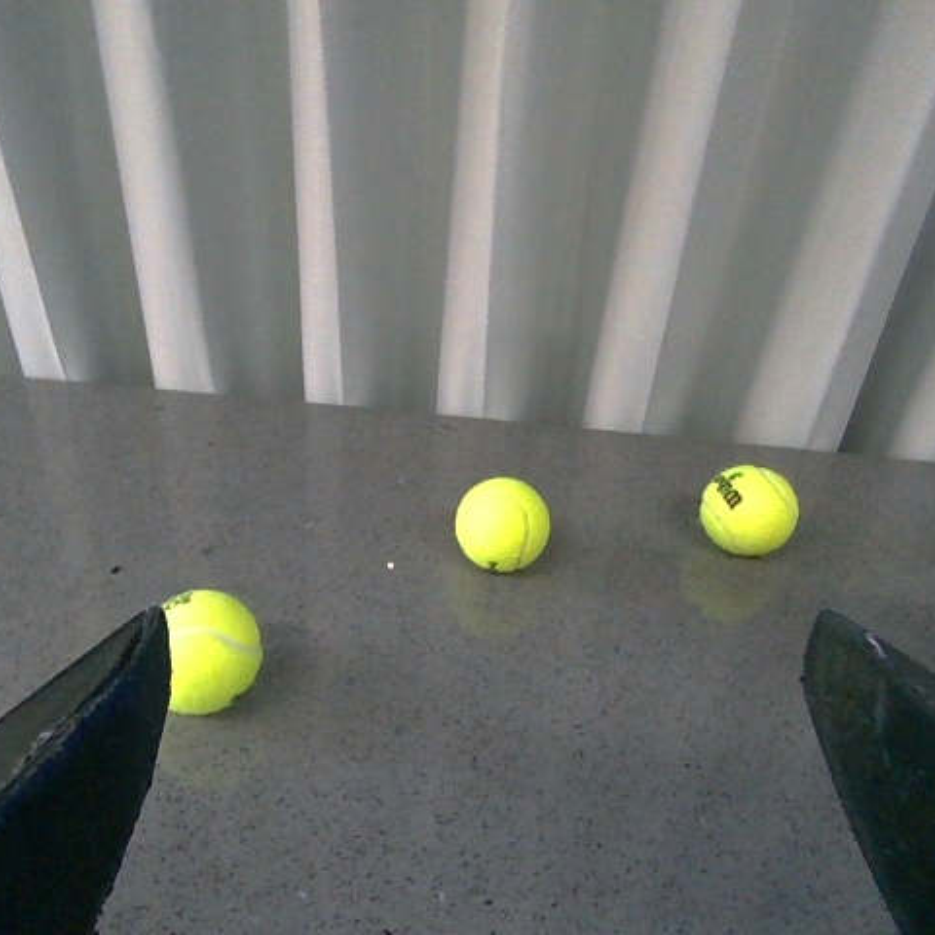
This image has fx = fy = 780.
Operator: What distance is the ball located at [503, 515] from the camera at?
Robot: Its depth is about 52.8 centimetres.
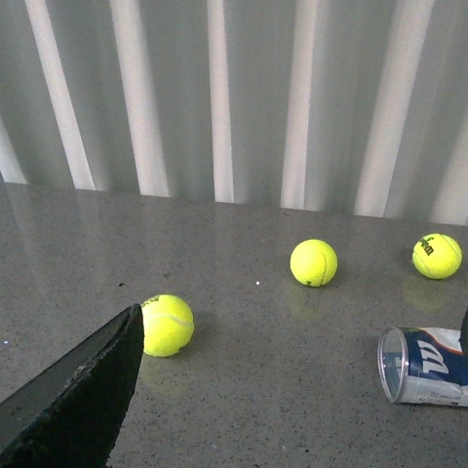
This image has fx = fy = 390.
Operator: What distance is the can located at [421, 361] from the camera at?
Robot: Its depth is about 36.5 centimetres.
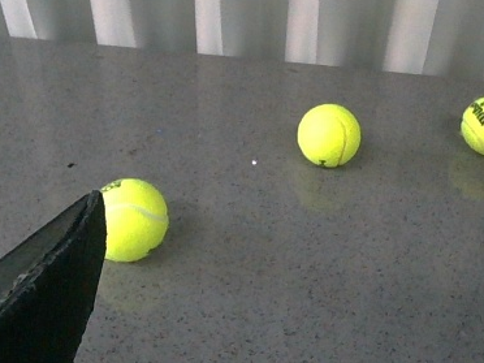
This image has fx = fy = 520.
Operator: What distance is the ball located at [328, 126] from the camera at?
Robot: Its depth is about 52.8 centimetres.
